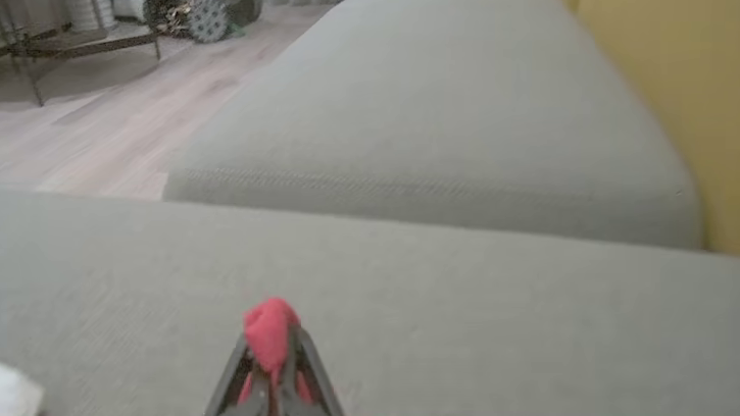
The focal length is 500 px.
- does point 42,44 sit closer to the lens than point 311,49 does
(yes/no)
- no
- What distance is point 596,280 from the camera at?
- 29.8 centimeters
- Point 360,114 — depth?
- 59.7 centimeters
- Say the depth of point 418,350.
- 23.6 centimeters
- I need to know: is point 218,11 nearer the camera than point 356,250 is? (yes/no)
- no
